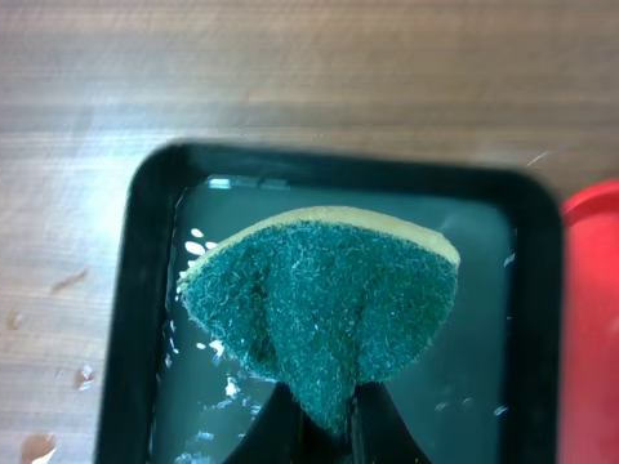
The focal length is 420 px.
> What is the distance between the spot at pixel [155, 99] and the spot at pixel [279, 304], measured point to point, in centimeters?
That's roughly 19 cm.
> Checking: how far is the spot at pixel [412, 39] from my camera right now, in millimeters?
Around 225 mm.
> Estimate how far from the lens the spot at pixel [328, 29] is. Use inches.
The spot at pixel [328, 29] sits about 9 in away.
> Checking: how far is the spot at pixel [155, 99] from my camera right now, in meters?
Approximately 0.23 m.
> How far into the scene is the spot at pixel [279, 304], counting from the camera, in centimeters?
Approximately 8 cm.
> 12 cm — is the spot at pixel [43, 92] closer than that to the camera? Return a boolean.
false
